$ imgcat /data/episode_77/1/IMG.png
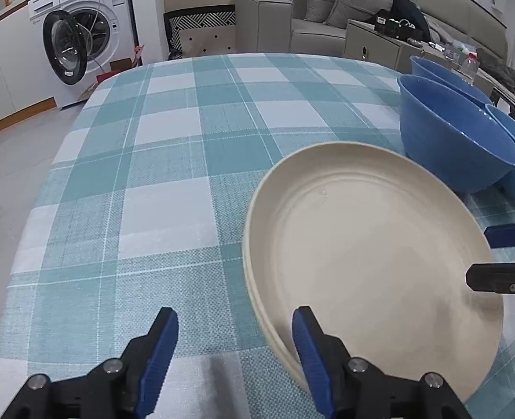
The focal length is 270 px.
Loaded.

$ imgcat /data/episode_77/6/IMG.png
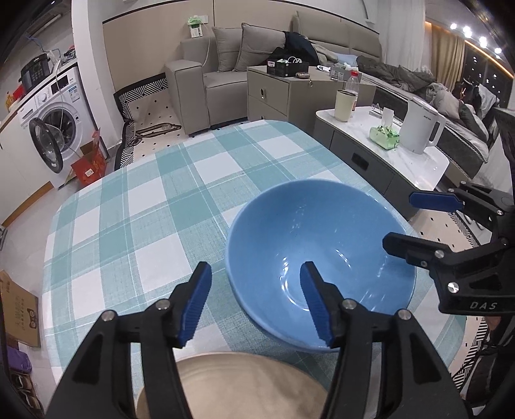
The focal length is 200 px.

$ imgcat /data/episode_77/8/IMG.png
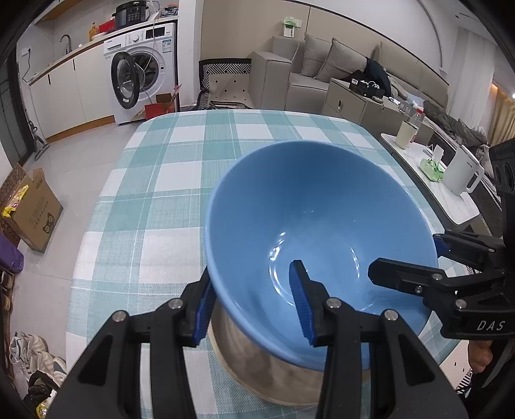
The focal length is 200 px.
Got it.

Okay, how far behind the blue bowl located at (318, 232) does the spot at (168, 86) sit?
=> Measured from the camera, the spot at (168, 86) sits behind the blue bowl located at (318, 232) by 41.0 inches.
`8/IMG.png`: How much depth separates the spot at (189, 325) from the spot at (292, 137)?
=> From the camera, the spot at (292, 137) is more distant than the spot at (189, 325) by 14.4 inches.
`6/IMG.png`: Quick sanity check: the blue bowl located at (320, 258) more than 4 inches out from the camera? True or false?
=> True.
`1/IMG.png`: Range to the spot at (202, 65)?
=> The depth of the spot at (202, 65) is 18.0 inches.
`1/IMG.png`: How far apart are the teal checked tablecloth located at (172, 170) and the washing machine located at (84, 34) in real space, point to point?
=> The direct distance between the teal checked tablecloth located at (172, 170) and the washing machine located at (84, 34) works out to 52.6 inches.
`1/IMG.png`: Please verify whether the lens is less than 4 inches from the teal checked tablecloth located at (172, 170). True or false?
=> False.
